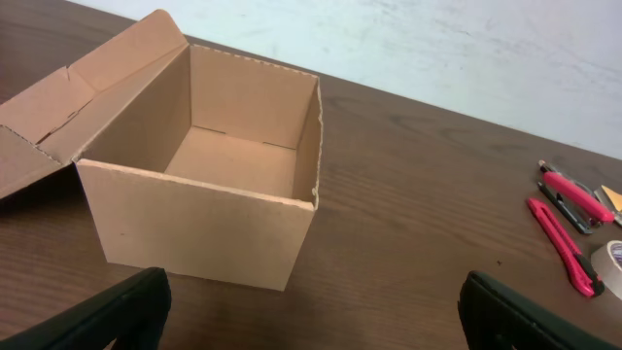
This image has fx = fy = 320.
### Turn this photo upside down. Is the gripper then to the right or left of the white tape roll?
Right.

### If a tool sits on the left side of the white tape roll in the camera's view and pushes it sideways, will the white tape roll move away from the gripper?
Yes.

